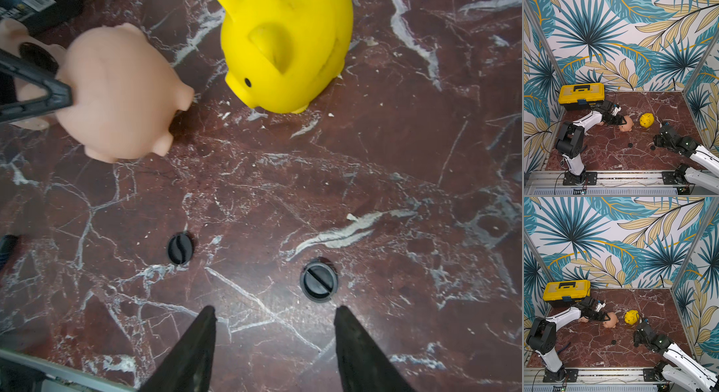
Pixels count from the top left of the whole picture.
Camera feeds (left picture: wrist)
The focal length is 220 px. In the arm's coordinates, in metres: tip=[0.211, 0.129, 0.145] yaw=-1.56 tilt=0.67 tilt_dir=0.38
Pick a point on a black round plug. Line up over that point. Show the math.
Black round plug: pixel (319, 281)
Where the gripper would land: (311, 267)
Offset right in the image: about 0.007 m
Offset up in the image: about -0.012 m
Image right, in the arm's axes = (cos(yaw), sin(yaw)) = (cos(-1.56), sin(-1.56)) = (0.011, -1.000)
Image up, in the arm's axes = (-sin(yaw), cos(yaw)) = (1.000, 0.011)
Move = offset right * image right + offset up * image up = 0.007 * (0.011, -1.000) + (-0.012) * (1.000, 0.011) = (-0.012, -0.007) m
Goal = tip + move = (0.211, 0.129) + (-0.012, -0.007) = (0.199, 0.122) m
Length of the move = sqrt((-0.012)^2 + (-0.007)^2) = 0.014 m
Already lined up (within 0.02 m)? 0.014 < 0.02, so yes
